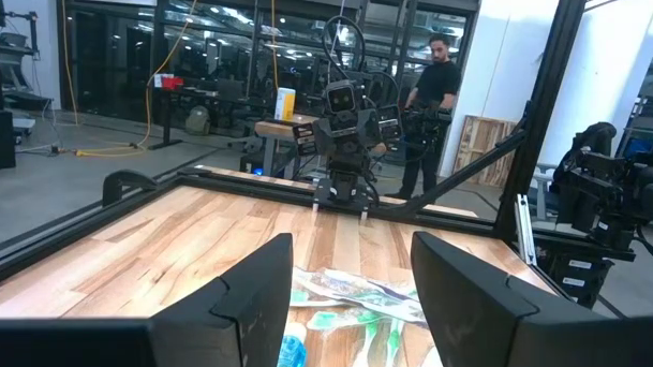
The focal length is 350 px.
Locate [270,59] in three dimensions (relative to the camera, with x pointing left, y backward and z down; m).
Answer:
(0.739, -4.580, -1.635)

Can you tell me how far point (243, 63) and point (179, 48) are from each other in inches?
34.32

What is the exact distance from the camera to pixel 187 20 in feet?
14.598

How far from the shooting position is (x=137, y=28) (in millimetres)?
4536

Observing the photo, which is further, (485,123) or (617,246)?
(485,123)

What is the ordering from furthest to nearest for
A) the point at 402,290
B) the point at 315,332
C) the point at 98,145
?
the point at 98,145 → the point at 402,290 → the point at 315,332

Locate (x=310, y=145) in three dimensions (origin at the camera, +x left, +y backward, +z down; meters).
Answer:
(0.029, -0.621, -0.068)

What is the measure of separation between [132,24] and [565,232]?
5335mm

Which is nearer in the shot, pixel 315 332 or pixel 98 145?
pixel 315 332

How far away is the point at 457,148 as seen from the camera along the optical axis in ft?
15.949

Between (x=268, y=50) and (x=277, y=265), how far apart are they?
4.864 m

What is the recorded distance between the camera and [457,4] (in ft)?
14.978

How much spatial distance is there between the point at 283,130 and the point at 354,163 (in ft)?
4.374

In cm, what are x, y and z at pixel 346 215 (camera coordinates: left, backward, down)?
(-4.4, -75.3, 6.8)

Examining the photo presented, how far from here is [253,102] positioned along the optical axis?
14.888 ft

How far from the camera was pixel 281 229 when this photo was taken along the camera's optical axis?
62.9cm

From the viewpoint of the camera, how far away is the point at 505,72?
4529 mm

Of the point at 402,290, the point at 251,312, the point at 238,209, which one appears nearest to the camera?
the point at 251,312

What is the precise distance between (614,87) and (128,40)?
5.752 meters

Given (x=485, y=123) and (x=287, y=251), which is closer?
(x=287, y=251)

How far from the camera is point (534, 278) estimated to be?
0.592 meters

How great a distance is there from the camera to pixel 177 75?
4604 mm

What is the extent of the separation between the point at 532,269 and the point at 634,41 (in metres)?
4.119
